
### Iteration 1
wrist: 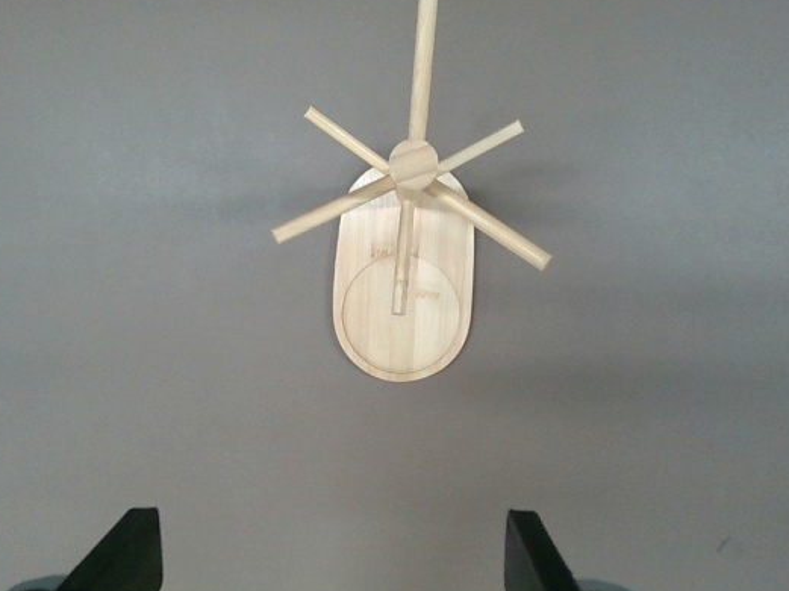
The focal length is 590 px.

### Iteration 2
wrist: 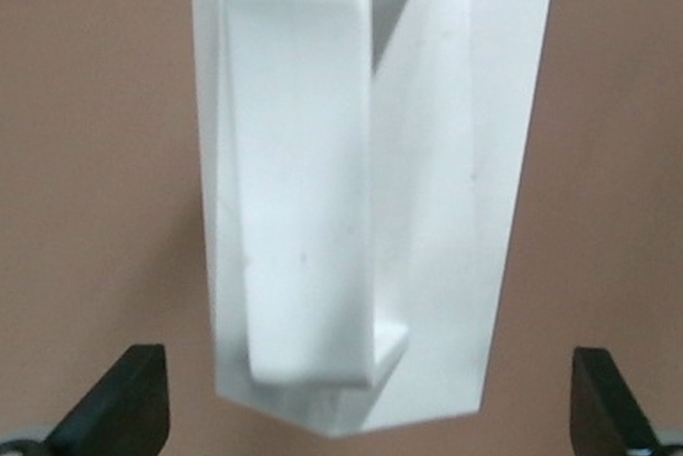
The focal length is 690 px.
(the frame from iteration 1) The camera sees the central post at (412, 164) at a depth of 11.4 in.
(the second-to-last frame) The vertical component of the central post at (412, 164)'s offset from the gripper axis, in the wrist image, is 5.1 in up.
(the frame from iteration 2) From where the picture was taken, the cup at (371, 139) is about 5.9 in away.
